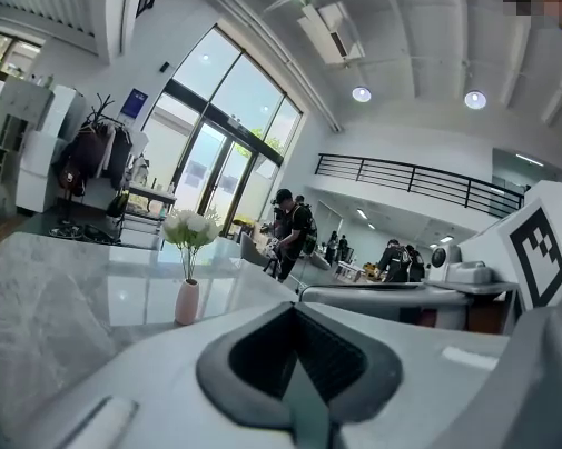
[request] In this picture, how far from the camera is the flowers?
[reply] The camera is 1.1 feet from the flowers.
